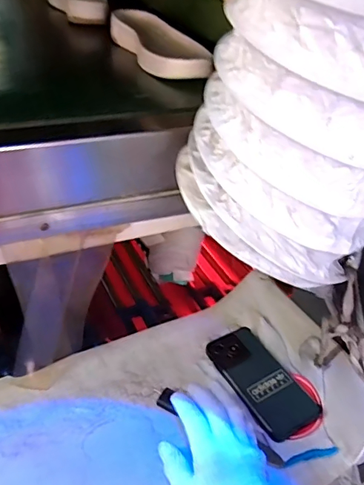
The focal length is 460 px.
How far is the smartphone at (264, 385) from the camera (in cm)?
62.7
